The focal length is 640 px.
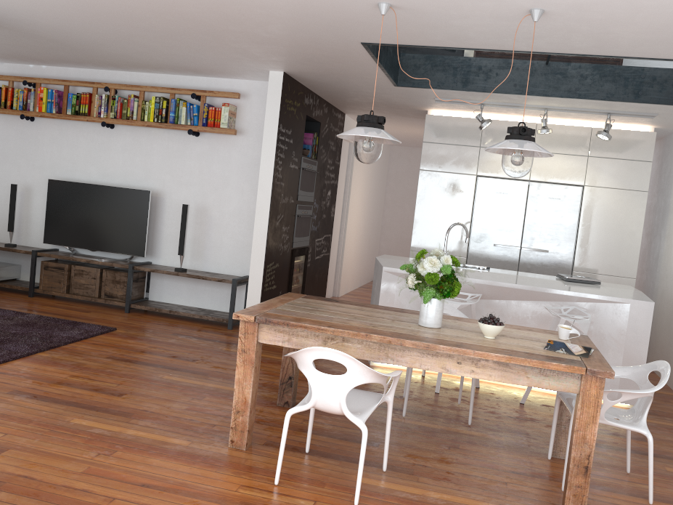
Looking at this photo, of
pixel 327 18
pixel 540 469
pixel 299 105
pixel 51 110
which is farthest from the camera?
pixel 51 110

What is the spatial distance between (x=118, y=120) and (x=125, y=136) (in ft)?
0.69

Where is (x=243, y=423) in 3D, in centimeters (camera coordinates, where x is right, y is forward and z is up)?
(-50, 346, -91)

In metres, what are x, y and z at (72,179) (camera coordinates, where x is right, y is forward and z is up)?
(-2.91, 7.16, 0.80)

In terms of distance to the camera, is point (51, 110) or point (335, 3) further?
point (51, 110)

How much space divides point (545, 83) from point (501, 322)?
10.1ft

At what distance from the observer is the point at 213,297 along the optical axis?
269 inches

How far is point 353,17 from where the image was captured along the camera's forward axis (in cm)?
393

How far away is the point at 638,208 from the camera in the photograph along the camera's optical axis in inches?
262

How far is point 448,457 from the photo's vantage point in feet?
12.0

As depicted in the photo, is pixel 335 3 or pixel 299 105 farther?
pixel 299 105

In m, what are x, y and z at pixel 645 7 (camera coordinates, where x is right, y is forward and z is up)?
(1.55, 3.18, 1.23)

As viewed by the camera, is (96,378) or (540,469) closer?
(540,469)

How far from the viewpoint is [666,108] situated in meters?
5.64

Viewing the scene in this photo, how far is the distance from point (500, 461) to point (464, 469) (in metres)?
0.30

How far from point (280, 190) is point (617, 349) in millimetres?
3308

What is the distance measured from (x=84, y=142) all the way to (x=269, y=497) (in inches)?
210

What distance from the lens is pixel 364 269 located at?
11.0 metres

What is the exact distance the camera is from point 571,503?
3065mm

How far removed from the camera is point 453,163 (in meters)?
7.10

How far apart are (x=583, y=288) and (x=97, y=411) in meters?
3.78

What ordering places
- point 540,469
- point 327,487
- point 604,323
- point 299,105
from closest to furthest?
1. point 327,487
2. point 540,469
3. point 604,323
4. point 299,105

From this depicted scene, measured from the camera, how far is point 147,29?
4884 millimetres
